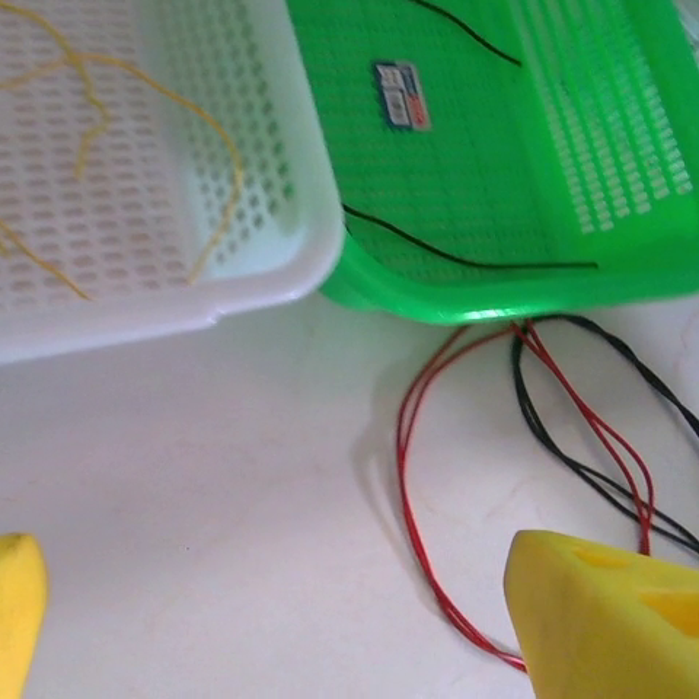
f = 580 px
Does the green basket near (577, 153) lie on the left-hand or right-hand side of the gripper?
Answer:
Right.
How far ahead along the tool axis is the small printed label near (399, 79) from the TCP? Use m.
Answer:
0.369 meters.
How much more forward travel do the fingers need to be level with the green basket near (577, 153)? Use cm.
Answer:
34.1 centimeters.
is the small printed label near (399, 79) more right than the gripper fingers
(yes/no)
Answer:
Yes.
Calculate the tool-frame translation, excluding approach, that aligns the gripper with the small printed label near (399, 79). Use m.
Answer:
Right: 0.089 meters and up: 0.069 meters.
